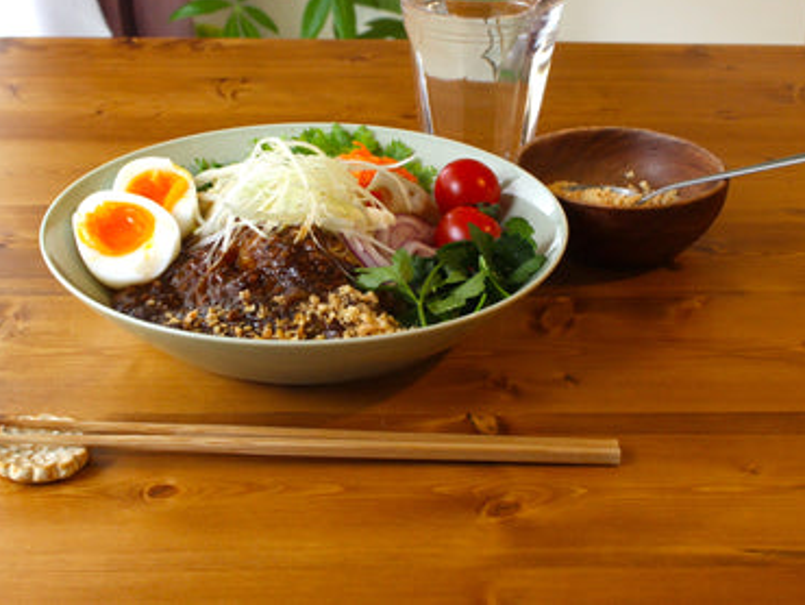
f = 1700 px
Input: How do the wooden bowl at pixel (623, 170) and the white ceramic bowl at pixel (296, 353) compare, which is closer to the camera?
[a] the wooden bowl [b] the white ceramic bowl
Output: b
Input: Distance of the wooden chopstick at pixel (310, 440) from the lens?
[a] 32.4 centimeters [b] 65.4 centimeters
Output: b
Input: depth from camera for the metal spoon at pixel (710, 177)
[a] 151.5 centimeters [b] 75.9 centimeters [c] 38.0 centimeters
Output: b
